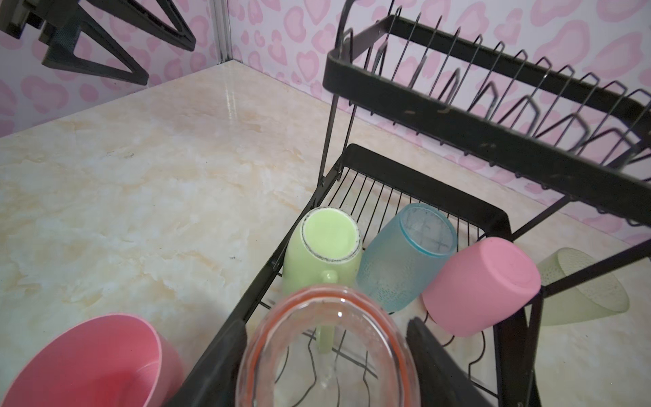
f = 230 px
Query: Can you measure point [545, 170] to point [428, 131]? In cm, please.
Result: 6.3 cm
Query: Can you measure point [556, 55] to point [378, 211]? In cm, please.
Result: 41.8 cm
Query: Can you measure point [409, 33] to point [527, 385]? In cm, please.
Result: 37.1 cm
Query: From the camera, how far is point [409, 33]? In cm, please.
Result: 27.4 cm
